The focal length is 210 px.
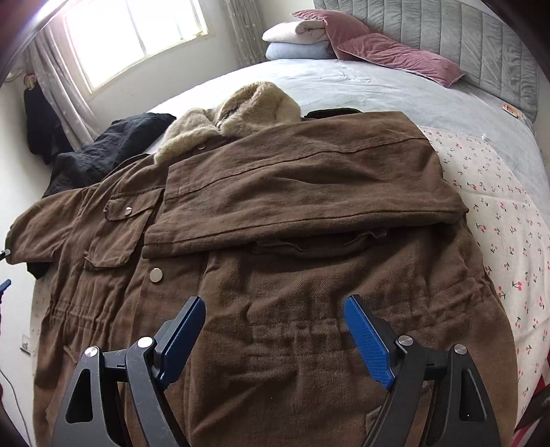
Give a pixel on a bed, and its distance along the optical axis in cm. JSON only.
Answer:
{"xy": [378, 89], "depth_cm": 44.4}

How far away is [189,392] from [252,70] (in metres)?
1.302

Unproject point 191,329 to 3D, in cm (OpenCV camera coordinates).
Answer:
(-4.0, 4.2, 8.8)

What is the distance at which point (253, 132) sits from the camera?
0.273 metres

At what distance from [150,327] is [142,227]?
0.135 metres

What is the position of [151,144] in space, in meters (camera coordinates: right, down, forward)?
(-0.339, -0.260, 0.461)

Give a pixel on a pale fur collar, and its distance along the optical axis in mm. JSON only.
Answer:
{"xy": [241, 116], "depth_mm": 286}

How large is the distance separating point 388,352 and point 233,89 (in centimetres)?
82.6

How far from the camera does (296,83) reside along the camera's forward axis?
53.8 cm

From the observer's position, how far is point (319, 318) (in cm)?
13.2

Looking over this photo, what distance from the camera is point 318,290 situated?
0.140 meters

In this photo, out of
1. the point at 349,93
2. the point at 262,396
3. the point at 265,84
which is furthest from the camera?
the point at 349,93

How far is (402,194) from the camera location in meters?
0.167

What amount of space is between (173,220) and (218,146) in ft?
0.470

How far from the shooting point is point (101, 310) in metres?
0.170

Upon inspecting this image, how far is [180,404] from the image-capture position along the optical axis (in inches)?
4.26

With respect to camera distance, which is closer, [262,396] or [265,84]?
[262,396]

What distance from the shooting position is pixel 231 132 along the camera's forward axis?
0.280 meters

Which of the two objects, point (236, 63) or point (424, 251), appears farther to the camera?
point (236, 63)

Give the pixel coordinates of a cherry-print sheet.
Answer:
[499, 212]
